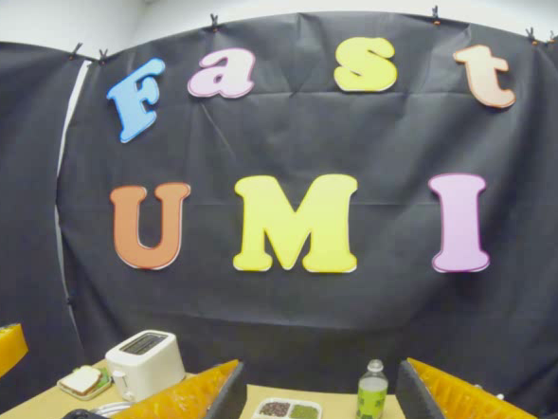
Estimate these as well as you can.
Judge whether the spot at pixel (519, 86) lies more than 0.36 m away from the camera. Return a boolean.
true
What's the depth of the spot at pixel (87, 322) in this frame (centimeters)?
approximately 90.1 cm
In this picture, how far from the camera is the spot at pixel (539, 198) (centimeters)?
approximately 64.2 cm
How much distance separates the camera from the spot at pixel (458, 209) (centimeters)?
approximately 72.2 cm
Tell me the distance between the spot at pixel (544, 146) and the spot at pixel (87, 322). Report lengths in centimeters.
approximately 168.2 cm
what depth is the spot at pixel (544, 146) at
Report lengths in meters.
approximately 0.636 m
